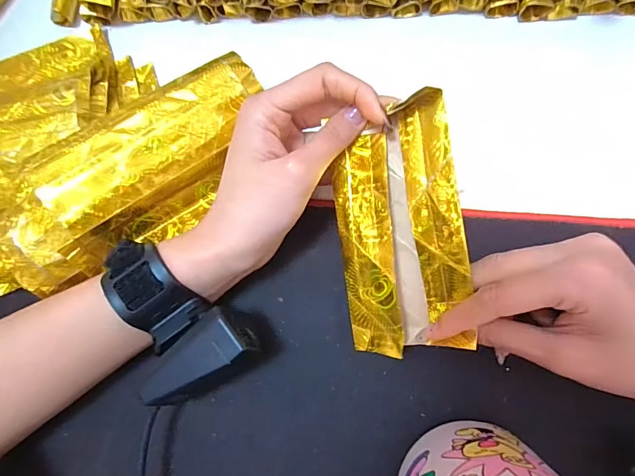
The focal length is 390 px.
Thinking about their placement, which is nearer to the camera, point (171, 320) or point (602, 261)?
point (602, 261)

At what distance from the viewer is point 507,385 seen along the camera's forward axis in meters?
0.24

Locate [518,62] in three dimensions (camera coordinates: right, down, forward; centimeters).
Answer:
(21.4, -18.8, 42.0)

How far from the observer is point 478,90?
17.70 inches

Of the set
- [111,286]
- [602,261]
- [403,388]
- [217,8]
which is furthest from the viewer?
[217,8]

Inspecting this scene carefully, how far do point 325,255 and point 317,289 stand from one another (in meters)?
0.02

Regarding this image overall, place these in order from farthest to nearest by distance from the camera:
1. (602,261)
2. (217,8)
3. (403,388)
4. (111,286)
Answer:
(217,8) > (403,388) > (111,286) > (602,261)

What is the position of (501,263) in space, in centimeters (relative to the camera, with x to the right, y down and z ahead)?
(9.9, 1.4, 21.2)

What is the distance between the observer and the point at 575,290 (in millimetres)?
180

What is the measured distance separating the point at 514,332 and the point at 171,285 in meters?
0.19

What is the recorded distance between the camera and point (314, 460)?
9.69 inches

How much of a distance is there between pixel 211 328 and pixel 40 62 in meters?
0.26

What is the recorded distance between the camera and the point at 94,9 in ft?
0.96

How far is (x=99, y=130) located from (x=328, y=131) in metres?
0.13

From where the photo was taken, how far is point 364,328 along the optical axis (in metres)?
0.24

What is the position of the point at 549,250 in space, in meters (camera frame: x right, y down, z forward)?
(0.118, 0.006, 0.201)

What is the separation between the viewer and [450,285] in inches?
8.70

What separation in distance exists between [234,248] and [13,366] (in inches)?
5.41

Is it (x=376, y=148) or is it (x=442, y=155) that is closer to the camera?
(x=442, y=155)

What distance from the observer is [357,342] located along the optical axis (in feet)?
0.78

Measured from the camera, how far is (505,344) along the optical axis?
212 mm

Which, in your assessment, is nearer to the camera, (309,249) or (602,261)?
(602,261)

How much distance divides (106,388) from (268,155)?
0.19m
